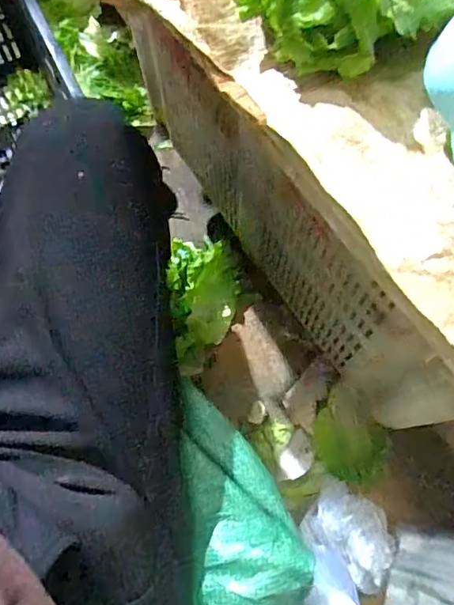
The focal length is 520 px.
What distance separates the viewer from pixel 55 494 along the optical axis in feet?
1.109

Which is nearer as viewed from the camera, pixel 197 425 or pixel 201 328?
pixel 197 425

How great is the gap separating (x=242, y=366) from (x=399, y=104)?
1.795 feet

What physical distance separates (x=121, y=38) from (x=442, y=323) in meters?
0.937

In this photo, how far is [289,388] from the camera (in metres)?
0.806

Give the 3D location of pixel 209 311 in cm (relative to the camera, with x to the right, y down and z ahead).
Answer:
(-2.8, 1.3, 82.8)

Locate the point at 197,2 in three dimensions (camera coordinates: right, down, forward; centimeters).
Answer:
(-2.3, -23.2, 38.9)

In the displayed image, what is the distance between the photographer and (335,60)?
0.349m

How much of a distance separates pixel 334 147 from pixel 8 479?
0.980 feet

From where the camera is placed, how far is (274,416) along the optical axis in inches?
31.79

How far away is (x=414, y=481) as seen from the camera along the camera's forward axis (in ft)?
2.502

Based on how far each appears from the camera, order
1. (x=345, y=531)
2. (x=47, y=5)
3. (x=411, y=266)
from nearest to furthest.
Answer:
(x=411, y=266)
(x=345, y=531)
(x=47, y=5)

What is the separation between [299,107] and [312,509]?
575mm

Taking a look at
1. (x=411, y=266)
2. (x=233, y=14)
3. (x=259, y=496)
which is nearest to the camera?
(x=411, y=266)

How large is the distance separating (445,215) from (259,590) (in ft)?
0.982

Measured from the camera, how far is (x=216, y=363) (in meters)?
0.847

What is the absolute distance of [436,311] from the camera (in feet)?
1.049

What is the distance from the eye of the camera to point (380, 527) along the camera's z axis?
659 mm

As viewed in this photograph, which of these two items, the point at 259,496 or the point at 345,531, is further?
the point at 345,531

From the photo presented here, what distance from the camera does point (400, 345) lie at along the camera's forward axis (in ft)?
1.510

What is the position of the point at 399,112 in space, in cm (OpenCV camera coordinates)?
(12.3, -13.5, 36.1)

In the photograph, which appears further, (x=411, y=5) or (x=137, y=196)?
(x=137, y=196)

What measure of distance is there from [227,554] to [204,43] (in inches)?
15.45
